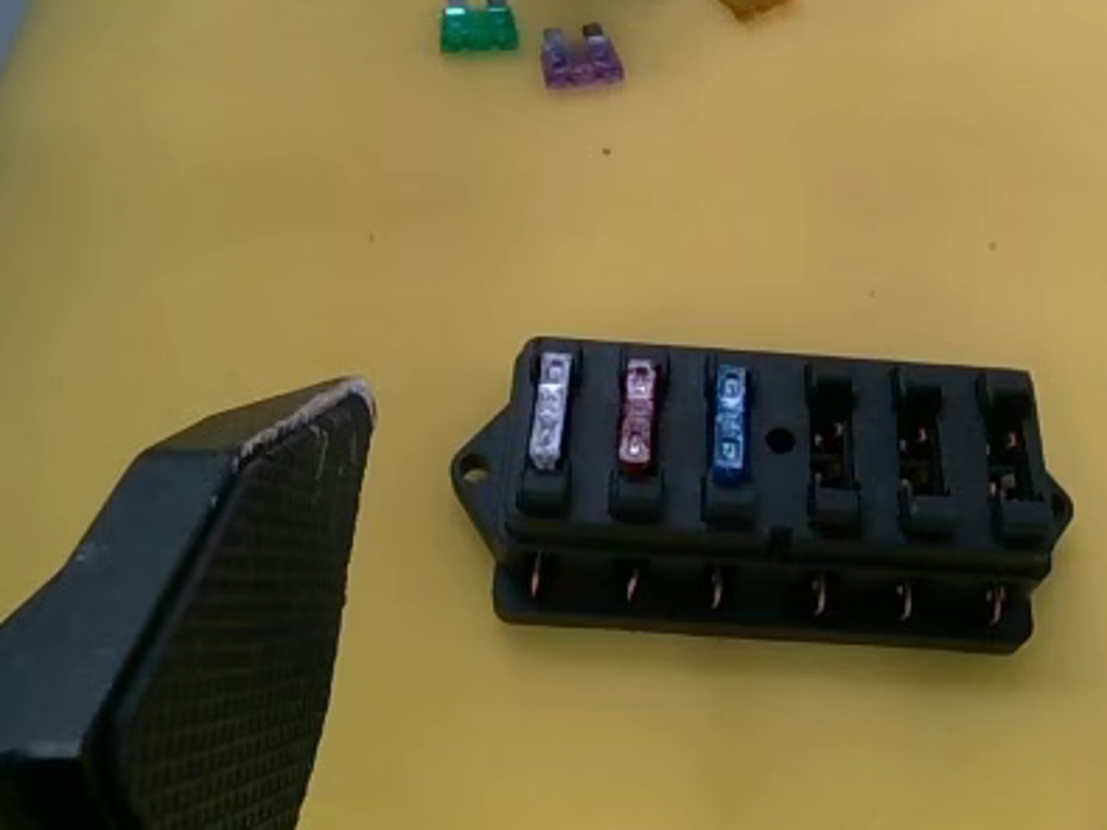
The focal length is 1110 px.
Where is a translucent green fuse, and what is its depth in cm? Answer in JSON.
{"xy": [466, 32], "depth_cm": 26.0}
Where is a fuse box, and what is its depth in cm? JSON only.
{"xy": [654, 486], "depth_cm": 18.2}
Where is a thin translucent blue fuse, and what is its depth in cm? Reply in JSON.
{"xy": [735, 382], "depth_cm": 19.2}
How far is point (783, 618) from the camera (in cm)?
18.8
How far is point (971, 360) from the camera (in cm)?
22.6
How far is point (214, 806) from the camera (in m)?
0.07
